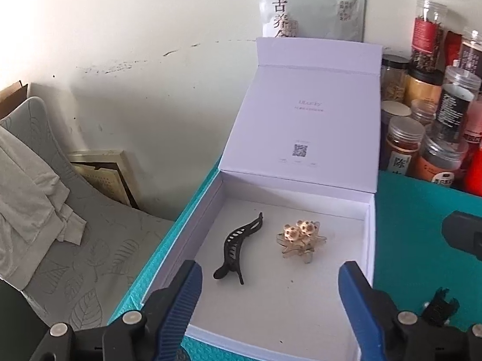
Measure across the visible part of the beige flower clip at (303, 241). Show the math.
Actual size ≈ 5.3 cm
Edges: (282, 250), (320, 234)
Size in pixels = sqrt((320 - 282)^2 + (250 - 234)^2) = 41 px
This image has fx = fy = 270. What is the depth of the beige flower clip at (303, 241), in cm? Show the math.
Depth = focal length * actual size / size in pixels = 270 * 5.3 / 41 = 34.9 cm
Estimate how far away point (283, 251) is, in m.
0.34
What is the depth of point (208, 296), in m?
0.31
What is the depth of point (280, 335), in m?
0.27
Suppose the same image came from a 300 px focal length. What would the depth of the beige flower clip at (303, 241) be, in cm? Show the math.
Depth = focal length * actual size / size in pixels = 300 * 5.3 / 41 = 38.8 cm
